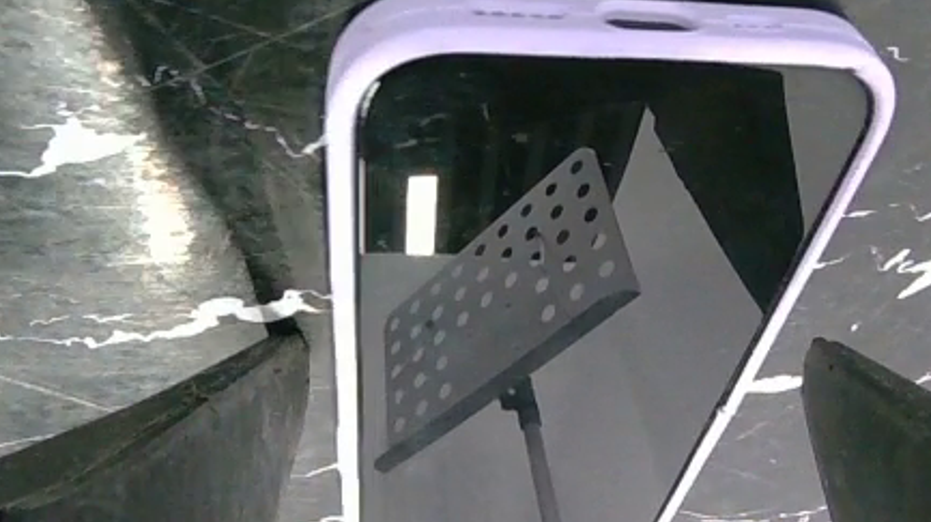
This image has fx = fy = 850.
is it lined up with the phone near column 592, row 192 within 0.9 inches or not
Nope.
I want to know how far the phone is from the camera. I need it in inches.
4.7
